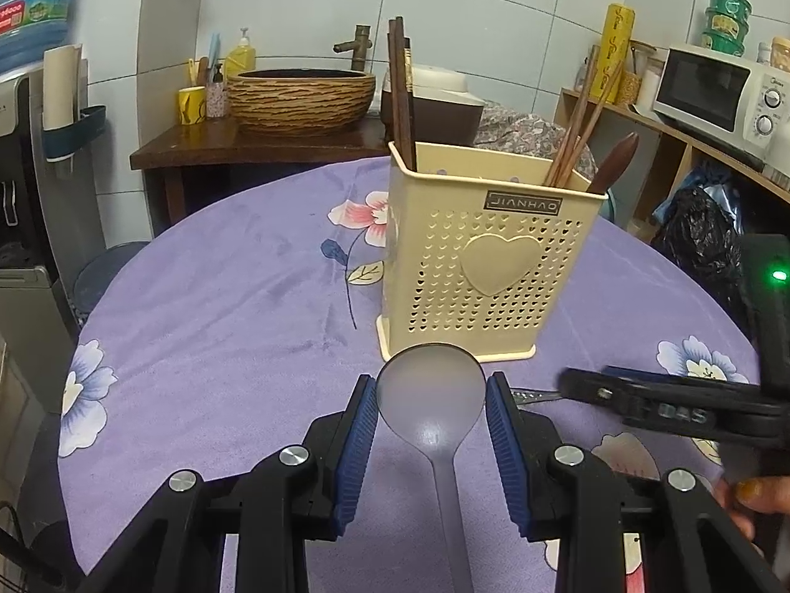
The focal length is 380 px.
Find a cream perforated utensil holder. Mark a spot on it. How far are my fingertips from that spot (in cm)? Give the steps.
Where the fingertips would meet: at (432, 386), depth ~ 13.1 cm
Cream perforated utensil holder: at (485, 243), depth ~ 23.7 cm
Ahead = object depth - fingertip depth = 23.7 - 13.1 = 10.6 cm
Right of the fingertips ~ 3.3 cm
Down from the fingertips ~ -6.2 cm
Straight-line distance = sqrt(ahead**2 + right**2 + down**2) = sqrt(10.6**2 + 3.3**2 + (-6.2)**2) = 12.7 cm
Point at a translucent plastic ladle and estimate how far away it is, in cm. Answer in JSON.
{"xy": [433, 387], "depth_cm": 11.8}
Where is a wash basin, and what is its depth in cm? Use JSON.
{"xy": [287, 100], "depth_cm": 70.8}
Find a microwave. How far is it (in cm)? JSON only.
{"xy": [720, 97], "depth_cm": 69.2}
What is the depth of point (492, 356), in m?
0.312
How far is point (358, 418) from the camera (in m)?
0.100
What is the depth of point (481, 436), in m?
0.252
